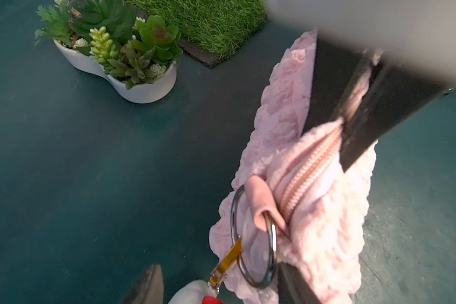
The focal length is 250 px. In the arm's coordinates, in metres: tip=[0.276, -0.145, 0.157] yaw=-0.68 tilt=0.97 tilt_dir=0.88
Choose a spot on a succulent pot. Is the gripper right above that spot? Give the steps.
Succulent pot: at (142, 93)
Spot straight below the gripper: (219, 266)
Offset right in the image ≈ -0.085 m
Offset up in the image ≈ 0.154 m
Image right, in the arm's axes = (cos(yaw), sin(yaw)) = (cos(-0.68), sin(-0.68)) = (0.778, -0.629)
Image up, in the arm's axes = (-sin(yaw), cos(yaw)) = (0.629, 0.778)
Move = offset right × image right + offset up × image up = -0.085 × (0.778, -0.629) + 0.154 × (0.629, 0.778) = (0.031, 0.173) m
Target = tip + move = (0.276, -0.145) + (0.031, 0.173) = (0.307, 0.028) m
Length of the move = √(0.031² + 0.173²) = 0.176 m
Lined up (within 0.02 m)? 0.176 ≥ 0.02, so no
